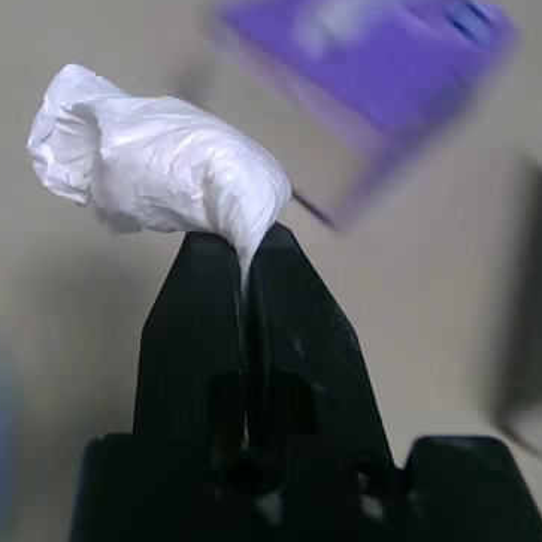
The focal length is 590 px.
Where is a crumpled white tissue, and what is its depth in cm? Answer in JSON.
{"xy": [150, 166], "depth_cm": 11.7}
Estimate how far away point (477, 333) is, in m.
0.234
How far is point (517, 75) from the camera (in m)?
0.343
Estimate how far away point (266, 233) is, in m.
0.109
